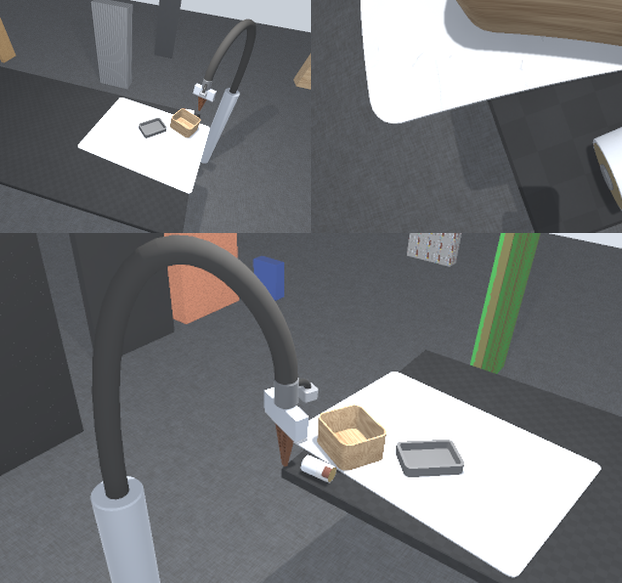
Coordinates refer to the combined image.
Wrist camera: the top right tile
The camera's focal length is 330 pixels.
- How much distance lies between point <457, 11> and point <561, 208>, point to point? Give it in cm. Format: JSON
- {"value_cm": 10.8}
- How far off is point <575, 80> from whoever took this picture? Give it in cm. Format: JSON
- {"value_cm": 14.5}
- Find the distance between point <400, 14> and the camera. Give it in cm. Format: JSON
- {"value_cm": 17.0}
